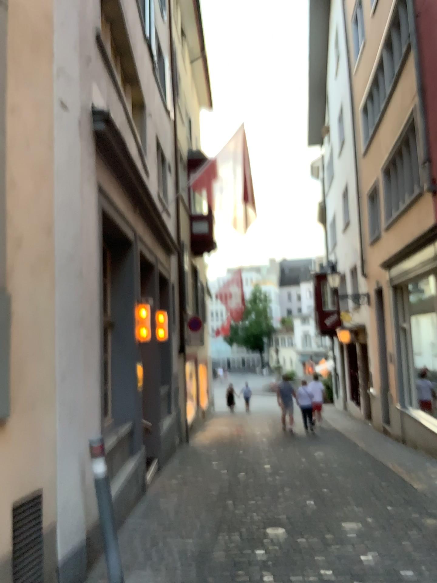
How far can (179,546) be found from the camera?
162 inches

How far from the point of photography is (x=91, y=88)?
4379 millimetres

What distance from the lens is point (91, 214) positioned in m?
4.34

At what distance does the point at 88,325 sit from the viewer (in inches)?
164

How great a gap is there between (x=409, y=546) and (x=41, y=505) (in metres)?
2.78

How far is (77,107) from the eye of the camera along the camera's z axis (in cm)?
392

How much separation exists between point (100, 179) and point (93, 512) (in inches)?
116

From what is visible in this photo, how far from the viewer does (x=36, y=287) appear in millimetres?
3109

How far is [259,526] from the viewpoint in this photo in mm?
4367

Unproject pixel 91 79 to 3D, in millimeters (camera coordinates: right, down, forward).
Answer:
(-1128, -1831, 4379)

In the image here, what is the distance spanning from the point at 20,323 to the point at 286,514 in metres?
3.10

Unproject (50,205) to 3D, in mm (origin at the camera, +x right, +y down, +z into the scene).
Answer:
(-1139, -545, 3340)

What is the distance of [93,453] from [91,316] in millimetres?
1184

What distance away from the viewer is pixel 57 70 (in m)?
3.53

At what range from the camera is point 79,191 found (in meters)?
3.98

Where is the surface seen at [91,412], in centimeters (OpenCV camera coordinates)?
(-105, 106, 409)

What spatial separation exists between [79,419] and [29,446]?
761mm
